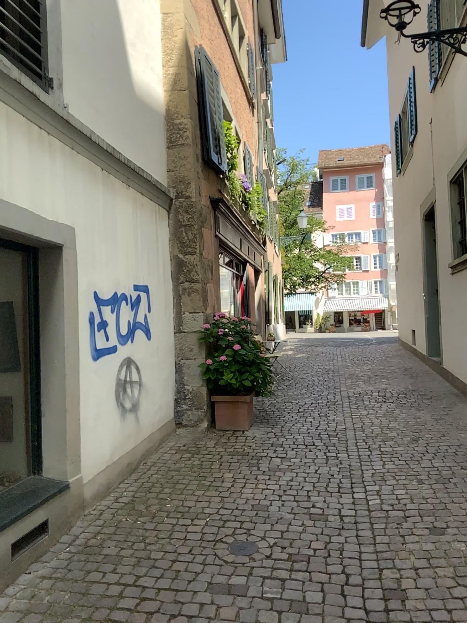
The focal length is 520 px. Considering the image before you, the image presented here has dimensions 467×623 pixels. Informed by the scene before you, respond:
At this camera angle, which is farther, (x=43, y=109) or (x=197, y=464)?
(x=197, y=464)

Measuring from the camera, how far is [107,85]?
4.49 m

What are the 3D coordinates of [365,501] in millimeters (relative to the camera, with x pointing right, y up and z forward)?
(955, -1403, 3795)

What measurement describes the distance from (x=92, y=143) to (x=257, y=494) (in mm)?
3003

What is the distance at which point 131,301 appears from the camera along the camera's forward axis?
4688 millimetres

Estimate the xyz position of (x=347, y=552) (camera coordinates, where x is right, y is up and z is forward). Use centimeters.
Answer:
(67, -144, 308)

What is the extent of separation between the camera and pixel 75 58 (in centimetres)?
385

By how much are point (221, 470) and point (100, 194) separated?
2554 millimetres

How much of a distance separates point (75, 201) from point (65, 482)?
194 cm

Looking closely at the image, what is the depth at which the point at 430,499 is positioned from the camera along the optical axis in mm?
3746

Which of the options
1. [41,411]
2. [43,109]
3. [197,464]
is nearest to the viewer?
[43,109]

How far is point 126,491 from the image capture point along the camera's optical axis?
160 inches

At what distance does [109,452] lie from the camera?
13.5ft

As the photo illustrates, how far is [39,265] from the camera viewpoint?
3.57 meters

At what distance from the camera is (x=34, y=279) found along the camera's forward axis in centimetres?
361

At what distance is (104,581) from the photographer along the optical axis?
2811 mm

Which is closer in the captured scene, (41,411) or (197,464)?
(41,411)

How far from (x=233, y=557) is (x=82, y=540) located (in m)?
0.99

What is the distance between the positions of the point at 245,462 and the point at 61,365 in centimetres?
205

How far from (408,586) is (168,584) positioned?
1.26 m

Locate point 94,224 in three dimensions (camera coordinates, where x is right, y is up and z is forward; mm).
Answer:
(-1085, 667, 4027)

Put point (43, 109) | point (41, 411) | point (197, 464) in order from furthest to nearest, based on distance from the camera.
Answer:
point (197, 464), point (41, 411), point (43, 109)
